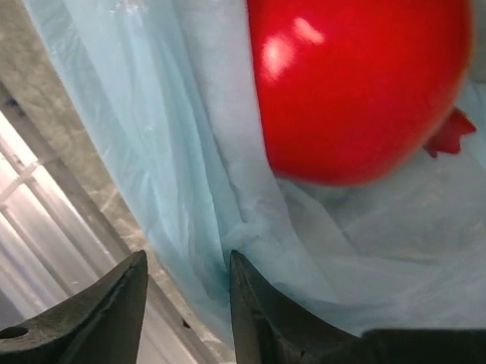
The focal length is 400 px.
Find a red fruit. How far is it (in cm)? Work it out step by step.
Pixel: (360, 54)
Edges: (256, 80), (463, 78)
Span in the image = √((463 − 256)² + (80 − 78)²) = 207 px
True span ≈ 5.5 cm
Distance from the camera = focal length × true span / span in the image = 400 × 5.5 / 207 = 10.6 cm
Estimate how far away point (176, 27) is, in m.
0.11
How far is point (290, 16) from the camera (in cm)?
9.8
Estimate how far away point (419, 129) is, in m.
0.11
